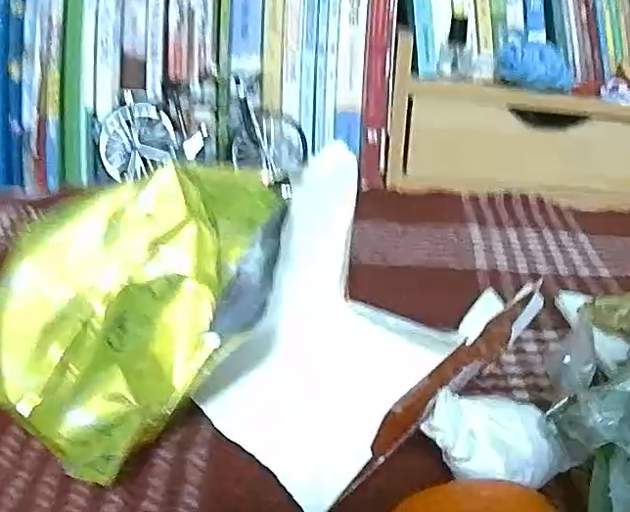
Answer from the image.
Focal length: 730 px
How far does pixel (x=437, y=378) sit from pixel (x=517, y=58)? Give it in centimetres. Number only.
44.0
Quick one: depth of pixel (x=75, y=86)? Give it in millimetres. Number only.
597
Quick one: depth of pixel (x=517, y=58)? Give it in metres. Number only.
0.591
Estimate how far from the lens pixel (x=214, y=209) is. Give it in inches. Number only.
10.6
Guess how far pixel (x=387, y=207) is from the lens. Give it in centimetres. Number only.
53.3
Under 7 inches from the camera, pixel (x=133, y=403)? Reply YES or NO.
NO
